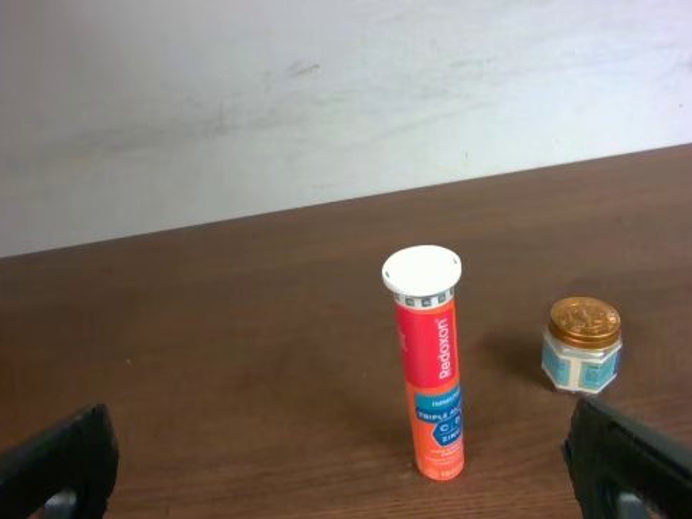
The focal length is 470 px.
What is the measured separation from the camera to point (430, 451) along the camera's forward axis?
24.8cm

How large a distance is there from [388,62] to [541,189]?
0.24 m

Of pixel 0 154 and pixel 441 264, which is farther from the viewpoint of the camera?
pixel 0 154

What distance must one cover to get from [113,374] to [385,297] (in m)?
0.24

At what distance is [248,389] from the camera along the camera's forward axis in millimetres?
352

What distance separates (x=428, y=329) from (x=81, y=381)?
1.104 feet

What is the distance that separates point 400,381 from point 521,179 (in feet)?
1.22

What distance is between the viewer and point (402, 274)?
19.9 centimetres

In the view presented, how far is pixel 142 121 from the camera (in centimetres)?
58.7

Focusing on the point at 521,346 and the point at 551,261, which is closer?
the point at 521,346

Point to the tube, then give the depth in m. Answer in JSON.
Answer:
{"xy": [431, 378], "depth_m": 0.216}

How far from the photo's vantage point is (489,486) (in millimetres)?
253

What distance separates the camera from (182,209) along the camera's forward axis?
64.6cm

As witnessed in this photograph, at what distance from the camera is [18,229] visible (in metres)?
0.66

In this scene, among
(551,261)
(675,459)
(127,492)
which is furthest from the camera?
(551,261)

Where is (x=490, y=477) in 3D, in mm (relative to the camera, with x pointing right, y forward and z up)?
(81, 258, -121)

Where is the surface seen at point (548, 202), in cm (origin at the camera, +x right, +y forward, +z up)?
(22.8, 52.6, 6.4)

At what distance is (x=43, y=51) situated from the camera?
546mm
